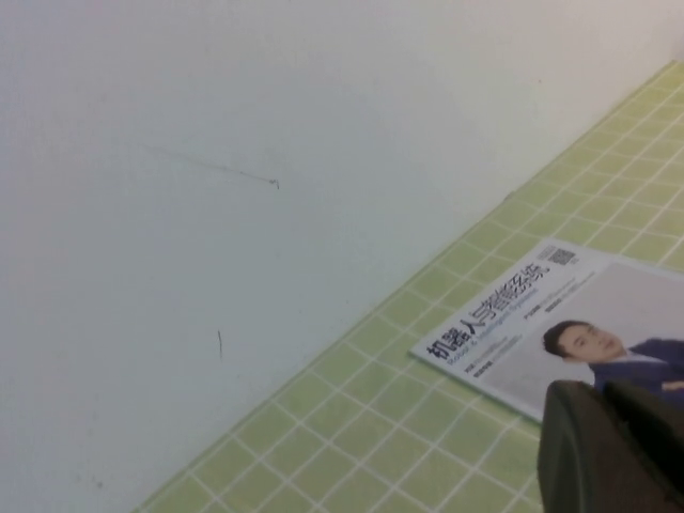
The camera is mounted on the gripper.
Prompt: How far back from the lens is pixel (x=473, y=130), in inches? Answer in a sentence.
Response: The distance between the camera and pixel (x=473, y=130) comes out to 28.8 in.

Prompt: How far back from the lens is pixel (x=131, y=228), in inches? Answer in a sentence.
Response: The distance between the camera and pixel (x=131, y=228) comes out to 19.5 in.

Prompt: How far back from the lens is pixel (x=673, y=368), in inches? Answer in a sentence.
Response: The distance between the camera and pixel (x=673, y=368) comes out to 20.5 in.

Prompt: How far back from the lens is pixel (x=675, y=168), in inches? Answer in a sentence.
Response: The distance between the camera and pixel (x=675, y=168) comes out to 29.7 in.

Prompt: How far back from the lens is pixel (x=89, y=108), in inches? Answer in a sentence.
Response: The distance between the camera and pixel (x=89, y=108) comes out to 17.7 in.

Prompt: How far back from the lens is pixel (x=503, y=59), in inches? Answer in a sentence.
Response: The distance between the camera and pixel (x=503, y=59) comes out to 28.8 in.

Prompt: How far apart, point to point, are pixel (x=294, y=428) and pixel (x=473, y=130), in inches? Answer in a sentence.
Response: A string stretched from pixel (x=294, y=428) to pixel (x=473, y=130) would measure 15.1 in.

